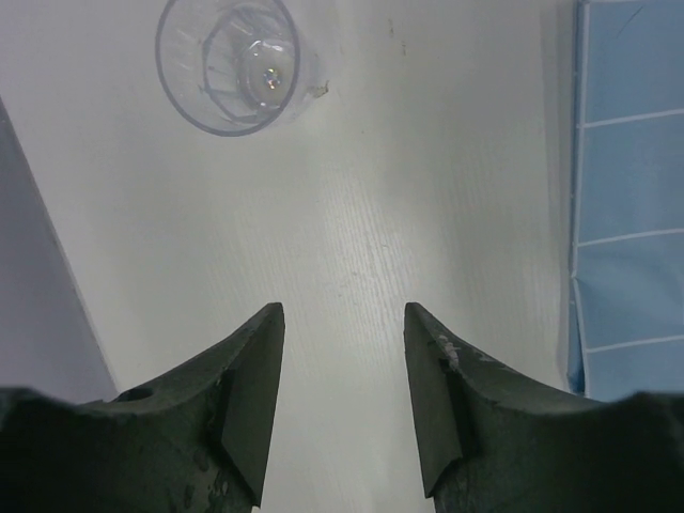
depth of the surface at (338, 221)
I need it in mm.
333
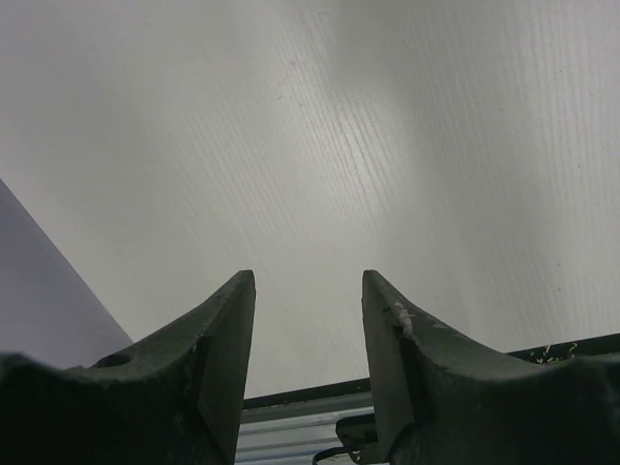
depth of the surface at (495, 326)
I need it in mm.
341
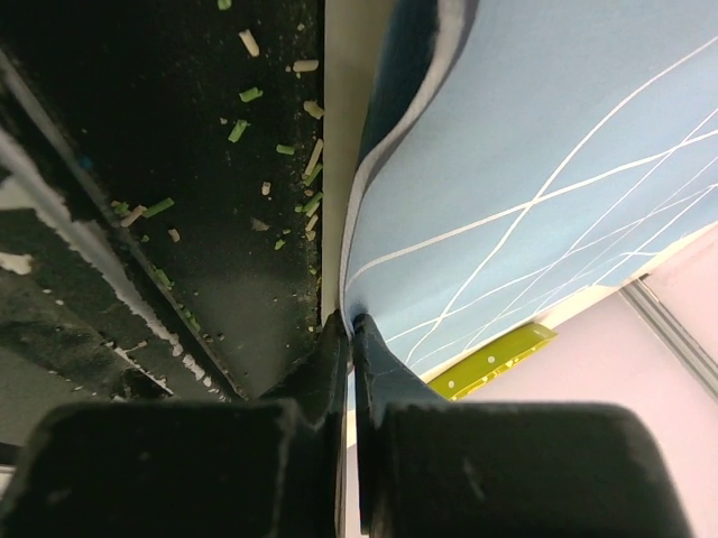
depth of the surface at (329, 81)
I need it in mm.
80
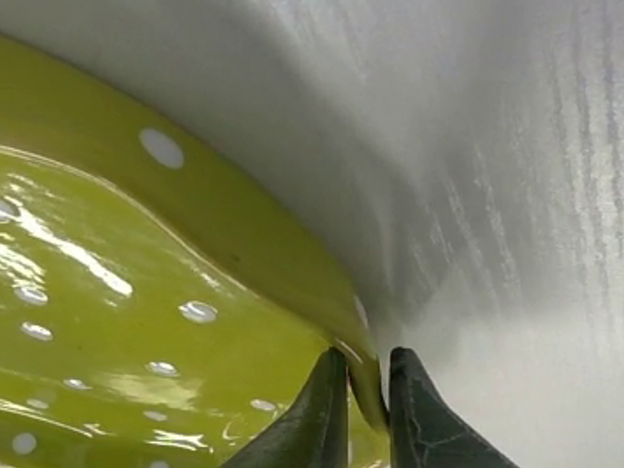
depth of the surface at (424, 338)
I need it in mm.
153
